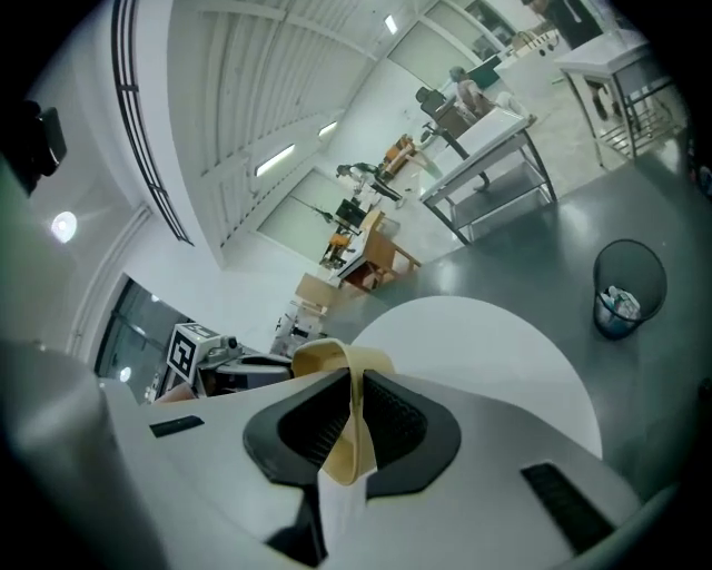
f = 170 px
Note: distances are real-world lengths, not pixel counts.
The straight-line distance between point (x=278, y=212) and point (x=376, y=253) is 4.2 m.
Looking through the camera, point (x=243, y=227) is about 3.6 m away.
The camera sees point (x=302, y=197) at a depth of 4.7 m.
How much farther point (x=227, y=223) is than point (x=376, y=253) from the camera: 1.3 m.
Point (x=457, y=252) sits 1.1 m from the camera.
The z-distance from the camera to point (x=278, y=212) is 4.3 m.
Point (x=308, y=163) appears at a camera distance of 4.8 m.
